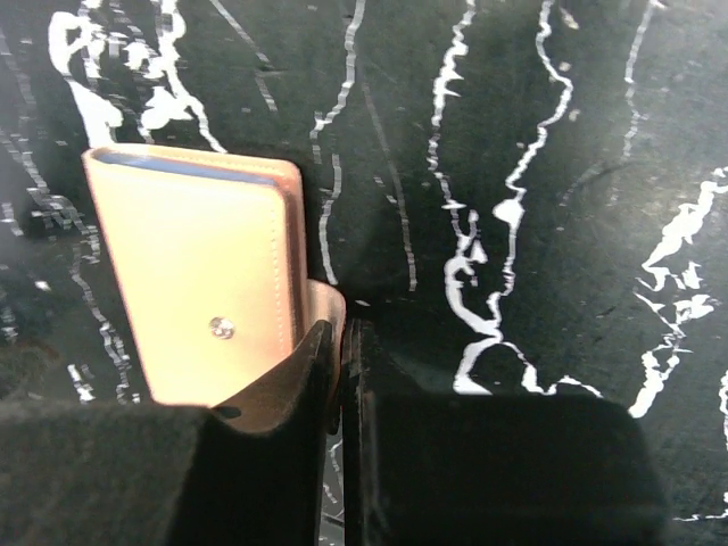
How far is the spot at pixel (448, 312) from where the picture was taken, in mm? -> Roughly 142mm
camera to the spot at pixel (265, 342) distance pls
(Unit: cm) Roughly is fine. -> Roughly 15cm
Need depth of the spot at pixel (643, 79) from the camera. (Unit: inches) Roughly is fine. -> Roughly 4in
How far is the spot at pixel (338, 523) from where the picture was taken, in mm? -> Roughly 229mm
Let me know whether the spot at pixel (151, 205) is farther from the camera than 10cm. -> Yes
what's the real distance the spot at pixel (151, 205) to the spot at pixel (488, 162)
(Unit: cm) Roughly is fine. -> Roughly 10cm
